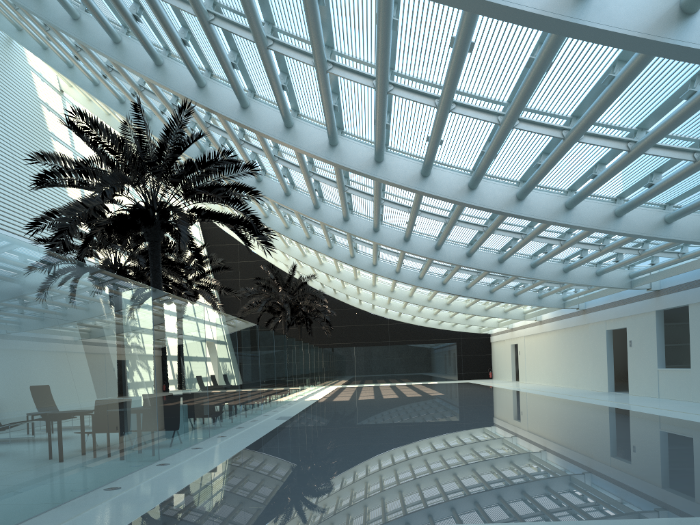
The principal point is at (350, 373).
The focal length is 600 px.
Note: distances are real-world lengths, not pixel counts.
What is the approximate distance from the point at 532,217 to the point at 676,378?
27.3 ft

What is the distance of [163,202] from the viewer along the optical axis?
1158cm

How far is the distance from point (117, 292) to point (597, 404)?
45.2ft

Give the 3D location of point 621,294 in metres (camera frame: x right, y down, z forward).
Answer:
(9.18, -2.65, 20.13)

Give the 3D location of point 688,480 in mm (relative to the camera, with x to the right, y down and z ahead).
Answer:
(3633, 1148, 6405)

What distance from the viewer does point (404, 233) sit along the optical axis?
17.8 metres

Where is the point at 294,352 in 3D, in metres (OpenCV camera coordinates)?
(-2.39, -0.91, 25.87)

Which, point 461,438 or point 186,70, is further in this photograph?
point 186,70

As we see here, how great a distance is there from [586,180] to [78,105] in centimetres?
2314

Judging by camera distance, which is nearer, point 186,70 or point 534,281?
point 186,70

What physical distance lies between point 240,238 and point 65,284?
775cm

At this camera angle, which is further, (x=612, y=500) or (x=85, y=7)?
(x=85, y=7)

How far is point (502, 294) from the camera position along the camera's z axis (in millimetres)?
23692

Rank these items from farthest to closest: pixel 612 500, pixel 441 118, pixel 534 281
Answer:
1. pixel 534 281
2. pixel 441 118
3. pixel 612 500

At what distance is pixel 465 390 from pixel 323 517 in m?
23.4

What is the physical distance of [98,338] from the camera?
7.21 m

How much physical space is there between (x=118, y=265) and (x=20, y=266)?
12.3m

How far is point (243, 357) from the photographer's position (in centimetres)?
1539

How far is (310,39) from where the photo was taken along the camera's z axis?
795cm

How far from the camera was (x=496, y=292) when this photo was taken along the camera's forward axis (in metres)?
23.7

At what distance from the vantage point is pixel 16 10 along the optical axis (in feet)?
49.8

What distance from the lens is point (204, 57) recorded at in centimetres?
1129

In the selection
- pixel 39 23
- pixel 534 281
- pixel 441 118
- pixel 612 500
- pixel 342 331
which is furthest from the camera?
pixel 342 331
